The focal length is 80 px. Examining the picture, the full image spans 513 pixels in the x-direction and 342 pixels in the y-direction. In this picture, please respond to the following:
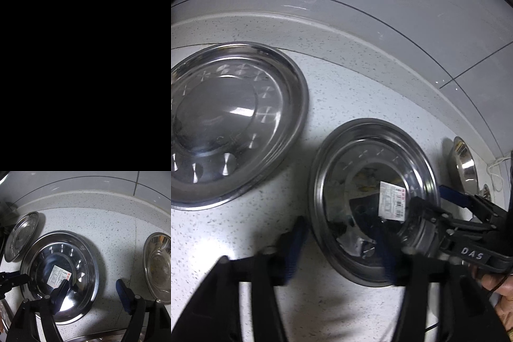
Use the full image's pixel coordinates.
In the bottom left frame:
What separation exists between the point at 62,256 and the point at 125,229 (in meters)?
0.14

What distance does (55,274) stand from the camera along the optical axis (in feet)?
0.46

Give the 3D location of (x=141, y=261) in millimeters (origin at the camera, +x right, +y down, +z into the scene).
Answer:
(103, 9, 123)

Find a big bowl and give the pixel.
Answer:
(164, 268)

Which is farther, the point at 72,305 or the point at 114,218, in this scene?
the point at 114,218

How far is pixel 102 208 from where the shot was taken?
190 mm

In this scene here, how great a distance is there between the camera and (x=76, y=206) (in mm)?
210

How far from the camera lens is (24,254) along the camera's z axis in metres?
0.15

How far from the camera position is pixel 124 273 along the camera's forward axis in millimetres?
122

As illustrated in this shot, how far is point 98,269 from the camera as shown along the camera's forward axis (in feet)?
0.38

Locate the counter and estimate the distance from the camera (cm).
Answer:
[117,239], 14.7 cm

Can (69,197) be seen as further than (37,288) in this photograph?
Yes

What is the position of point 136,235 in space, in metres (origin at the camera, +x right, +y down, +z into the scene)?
(0.107, -0.047, 0.145)

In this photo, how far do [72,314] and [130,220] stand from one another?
22.7 cm

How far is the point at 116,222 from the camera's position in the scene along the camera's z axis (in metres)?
0.16

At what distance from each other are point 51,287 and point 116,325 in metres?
0.14

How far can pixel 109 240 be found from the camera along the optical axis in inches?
5.86

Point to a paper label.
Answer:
[59,276]

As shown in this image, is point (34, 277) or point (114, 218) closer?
point (34, 277)

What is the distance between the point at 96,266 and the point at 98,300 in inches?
2.19
